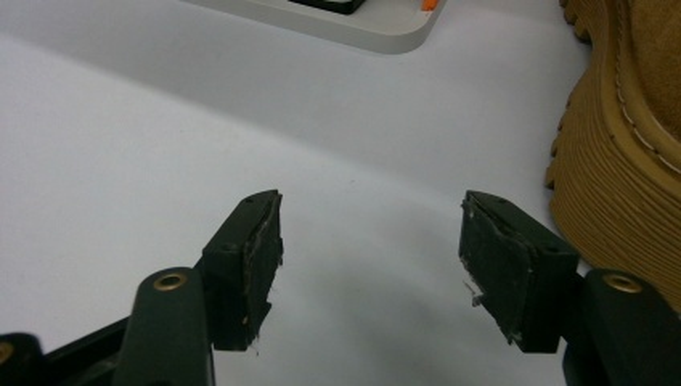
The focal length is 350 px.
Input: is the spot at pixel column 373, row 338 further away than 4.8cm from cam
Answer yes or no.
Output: yes
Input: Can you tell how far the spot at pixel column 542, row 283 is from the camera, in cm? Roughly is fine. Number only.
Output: 7
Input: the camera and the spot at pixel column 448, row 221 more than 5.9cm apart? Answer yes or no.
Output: yes
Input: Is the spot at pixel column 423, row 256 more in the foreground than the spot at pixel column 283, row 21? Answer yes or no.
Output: yes
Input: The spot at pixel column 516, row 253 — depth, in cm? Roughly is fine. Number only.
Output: 7
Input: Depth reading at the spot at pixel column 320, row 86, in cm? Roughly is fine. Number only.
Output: 18
